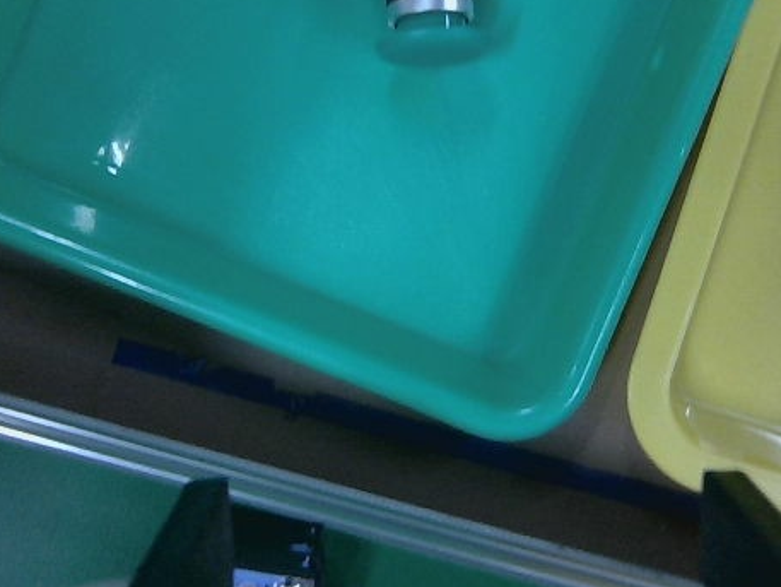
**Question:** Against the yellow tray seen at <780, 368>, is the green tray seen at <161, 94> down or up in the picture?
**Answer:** up

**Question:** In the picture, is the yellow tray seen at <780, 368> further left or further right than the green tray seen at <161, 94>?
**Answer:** right

